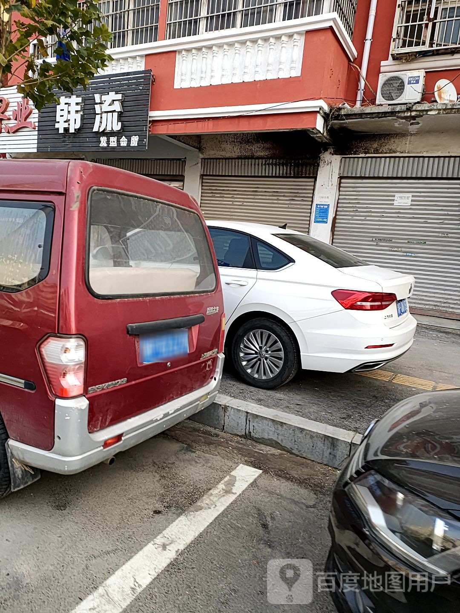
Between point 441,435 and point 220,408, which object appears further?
point 220,408

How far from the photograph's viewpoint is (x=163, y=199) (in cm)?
280

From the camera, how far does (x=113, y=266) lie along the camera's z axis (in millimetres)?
2359

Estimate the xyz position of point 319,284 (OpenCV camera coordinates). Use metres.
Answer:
(0.82, -0.20, 3.93)

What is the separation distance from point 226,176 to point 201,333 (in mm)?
7570

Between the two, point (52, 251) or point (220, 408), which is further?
point (220, 408)

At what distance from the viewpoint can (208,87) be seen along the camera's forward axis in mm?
7785

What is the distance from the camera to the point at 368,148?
8.34 meters

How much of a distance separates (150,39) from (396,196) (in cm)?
575

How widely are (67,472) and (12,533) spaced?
55 cm

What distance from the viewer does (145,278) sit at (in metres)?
2.52

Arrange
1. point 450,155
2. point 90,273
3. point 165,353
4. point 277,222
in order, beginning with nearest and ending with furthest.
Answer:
point 90,273, point 165,353, point 450,155, point 277,222

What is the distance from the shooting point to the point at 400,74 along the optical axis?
7.58 meters

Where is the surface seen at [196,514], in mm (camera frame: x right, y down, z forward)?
(-201, 1235, 2549)

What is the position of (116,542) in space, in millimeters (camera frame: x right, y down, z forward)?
(-603, 1252, 2285)

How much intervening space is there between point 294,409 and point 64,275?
249 cm

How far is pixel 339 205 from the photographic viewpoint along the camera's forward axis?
8.87m

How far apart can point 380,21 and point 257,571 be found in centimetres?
958

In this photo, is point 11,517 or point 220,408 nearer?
point 11,517

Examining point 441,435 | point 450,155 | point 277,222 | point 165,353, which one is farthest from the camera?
point 277,222

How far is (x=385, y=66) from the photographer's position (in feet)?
27.1

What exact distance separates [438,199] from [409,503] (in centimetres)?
781

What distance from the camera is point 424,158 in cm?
800
